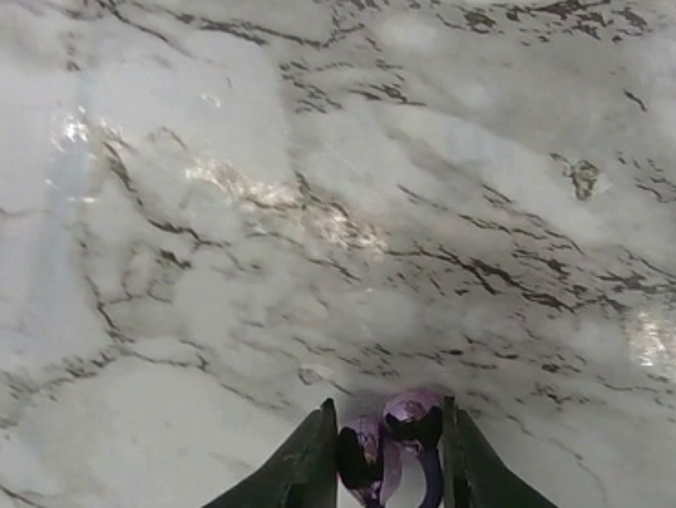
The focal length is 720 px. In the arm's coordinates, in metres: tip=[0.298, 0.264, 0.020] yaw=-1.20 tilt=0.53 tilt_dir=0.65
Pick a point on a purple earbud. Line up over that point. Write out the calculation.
Purple earbud: pixel (411, 415)
Going straight down, the gripper lands at: (393, 420)
Gap right in the picture: about 0.004 m
Gap up in the picture: about 0.001 m
Picture right, in the arm's axes = (cos(yaw), sin(yaw)) = (cos(-1.20), sin(-1.20)) = (0.362, -0.932)
Picture up, in the arm's axes = (-sin(yaw), cos(yaw)) = (0.932, 0.362)
Move = gap right * picture right + gap up * picture up = 0.004 * (0.362, -0.932) + 0.001 * (0.932, 0.362) = (0.002, -0.003) m
Target = tip + move = (0.298, 0.264) + (0.002, -0.003) = (0.300, 0.261) m
Length of the move = sqrt(0.002^2 + (-0.003)^2) = 0.004 m
Lined up to begin with (within 0.02 m)? 0.004 < 0.02, so yes
